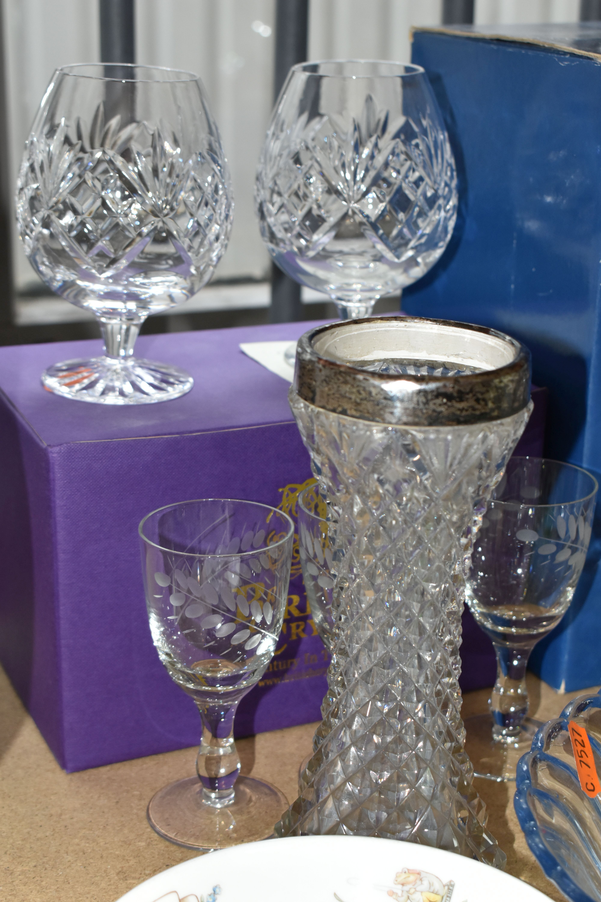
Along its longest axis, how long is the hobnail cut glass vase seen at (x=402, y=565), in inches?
I make the hobnail cut glass vase seen at (x=402, y=565) about 7.2 in.
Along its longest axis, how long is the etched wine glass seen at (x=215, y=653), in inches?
I make the etched wine glass seen at (x=215, y=653) about 5.4 in.
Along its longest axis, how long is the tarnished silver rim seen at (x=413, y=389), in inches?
I make the tarnished silver rim seen at (x=413, y=389) about 3.0 in.
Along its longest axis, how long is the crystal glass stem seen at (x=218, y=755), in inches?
I make the crystal glass stem seen at (x=218, y=755) about 1.6 in.
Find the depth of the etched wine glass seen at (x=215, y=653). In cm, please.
60.5 cm from the camera.
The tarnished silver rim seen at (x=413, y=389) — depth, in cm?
That's 50.0 cm.
